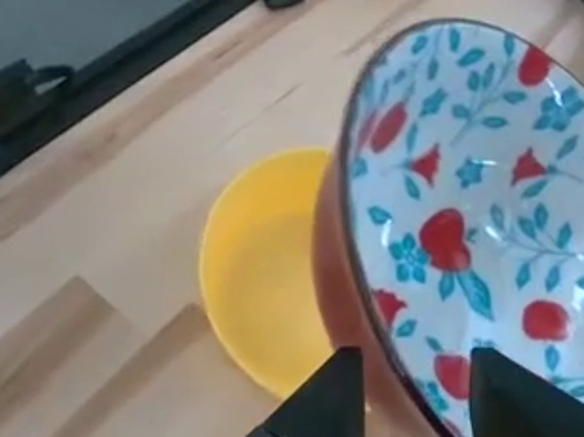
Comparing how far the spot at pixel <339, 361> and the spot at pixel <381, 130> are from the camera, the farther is the spot at pixel <381, 130>.
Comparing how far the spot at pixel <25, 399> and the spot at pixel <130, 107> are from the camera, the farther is the spot at pixel <130, 107>.
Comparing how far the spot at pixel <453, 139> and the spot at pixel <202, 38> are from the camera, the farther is the spot at pixel <202, 38>.
